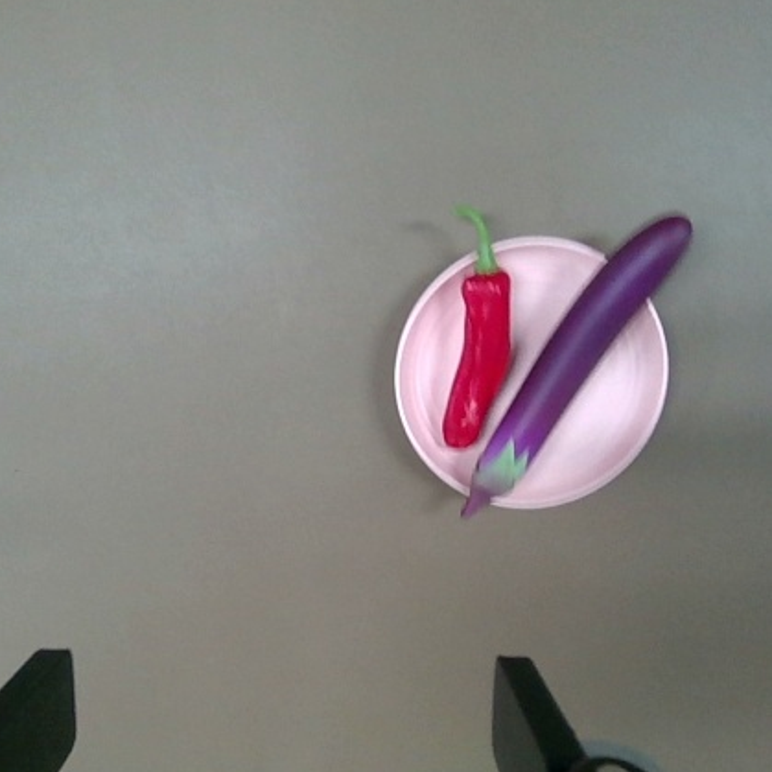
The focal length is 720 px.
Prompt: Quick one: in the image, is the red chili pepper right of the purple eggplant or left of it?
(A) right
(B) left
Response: (B) left

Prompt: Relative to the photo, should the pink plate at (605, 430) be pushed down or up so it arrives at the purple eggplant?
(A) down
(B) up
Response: (B) up

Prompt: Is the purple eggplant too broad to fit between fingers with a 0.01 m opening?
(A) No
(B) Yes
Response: (B) Yes

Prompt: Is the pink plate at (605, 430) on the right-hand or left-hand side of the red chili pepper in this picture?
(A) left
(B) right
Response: (B) right

